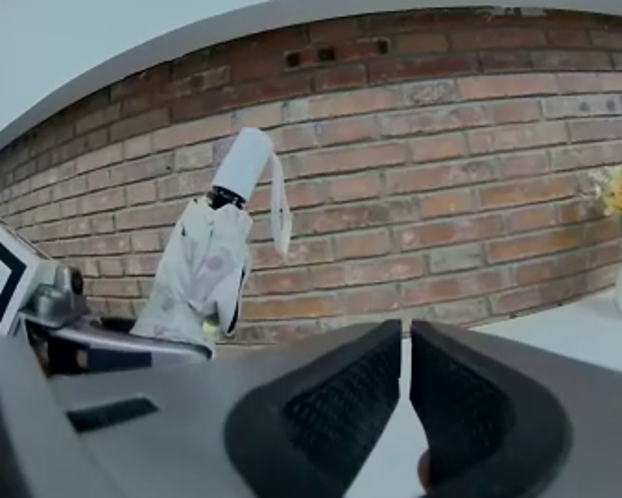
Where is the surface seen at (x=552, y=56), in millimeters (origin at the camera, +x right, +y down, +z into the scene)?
(503, -410, 352)

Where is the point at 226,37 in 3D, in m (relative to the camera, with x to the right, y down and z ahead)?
(-0.209, -0.424, 0.501)

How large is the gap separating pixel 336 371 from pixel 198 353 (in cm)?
14.8

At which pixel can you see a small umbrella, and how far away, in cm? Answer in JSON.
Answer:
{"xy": [209, 251], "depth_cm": 20.2}

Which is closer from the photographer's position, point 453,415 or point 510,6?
point 453,415

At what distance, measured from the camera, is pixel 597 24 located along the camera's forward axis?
0.283 metres

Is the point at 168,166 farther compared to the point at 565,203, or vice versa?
the point at 168,166

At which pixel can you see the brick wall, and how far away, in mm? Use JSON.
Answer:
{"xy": [454, 176], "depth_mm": 483}

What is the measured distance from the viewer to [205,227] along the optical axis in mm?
205

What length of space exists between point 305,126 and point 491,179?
0.405 m

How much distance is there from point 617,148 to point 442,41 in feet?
1.608

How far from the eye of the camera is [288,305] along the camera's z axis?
644 mm

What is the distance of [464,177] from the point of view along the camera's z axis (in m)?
0.478

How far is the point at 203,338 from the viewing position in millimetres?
203

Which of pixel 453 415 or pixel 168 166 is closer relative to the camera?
pixel 453 415

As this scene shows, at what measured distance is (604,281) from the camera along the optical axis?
16.70 inches

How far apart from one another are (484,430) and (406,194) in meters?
0.507

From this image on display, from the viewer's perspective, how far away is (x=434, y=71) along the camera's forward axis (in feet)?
1.468

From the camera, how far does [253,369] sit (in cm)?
7.9
